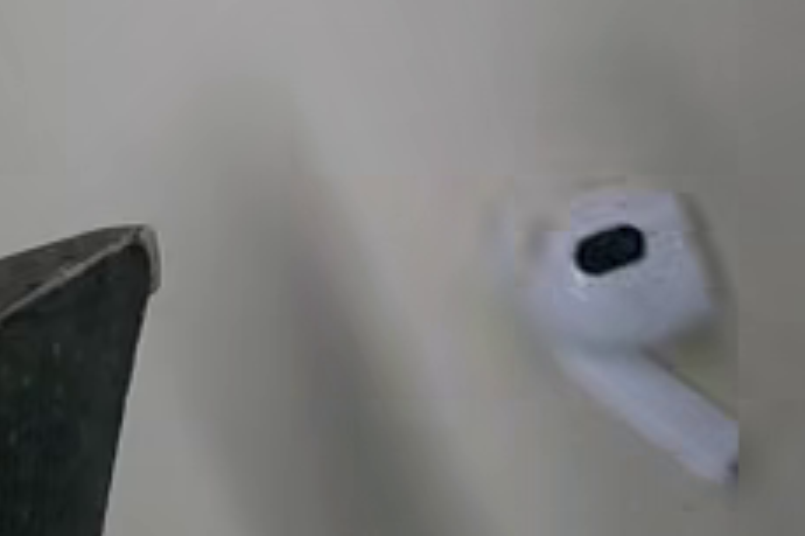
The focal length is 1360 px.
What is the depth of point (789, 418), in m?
0.132
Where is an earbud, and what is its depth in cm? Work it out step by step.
Location: (610, 278)
Edges: (594, 190), (649, 440)
Apparent size = sqrt((649 - 594)**2 + (440 - 190)**2) = 256 px
True size ~ 2.5 cm
Distance from the camera = focal length * true size / apparent size = 1360 * 2.5 / 256 = 13.3 cm
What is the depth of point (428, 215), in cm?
13.1
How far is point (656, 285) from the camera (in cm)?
13.0
